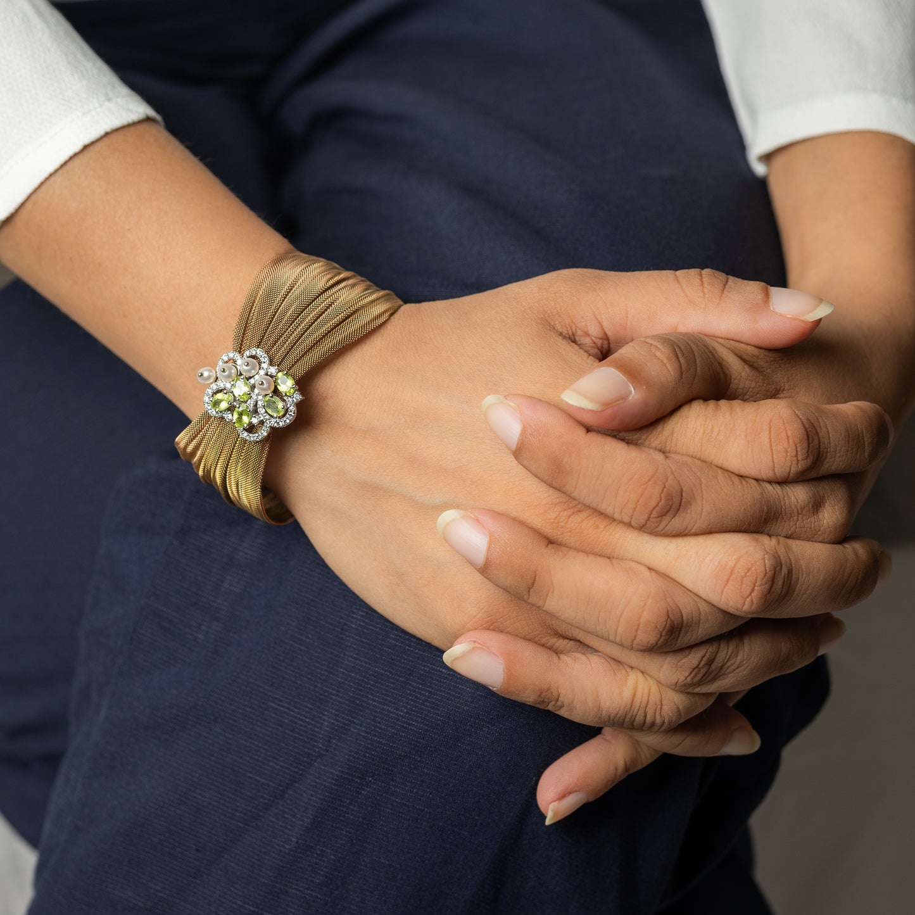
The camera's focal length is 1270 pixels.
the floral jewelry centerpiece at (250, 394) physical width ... 0.9 inches
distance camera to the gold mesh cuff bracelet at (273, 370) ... 11.4 inches
